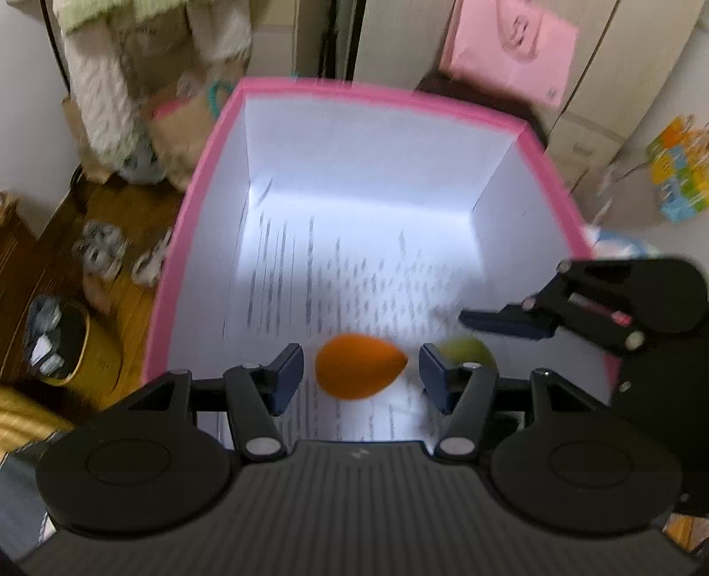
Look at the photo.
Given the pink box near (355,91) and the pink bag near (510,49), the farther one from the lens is the pink bag.
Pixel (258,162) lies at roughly 23.0 cm from the camera.
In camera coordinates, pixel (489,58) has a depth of 60.2 cm.
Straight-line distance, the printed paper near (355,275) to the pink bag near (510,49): 72.2 cm.
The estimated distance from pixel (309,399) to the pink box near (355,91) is 19.3 cm.
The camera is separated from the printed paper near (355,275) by 24.0 cm.
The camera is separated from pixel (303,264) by 23.7 cm.
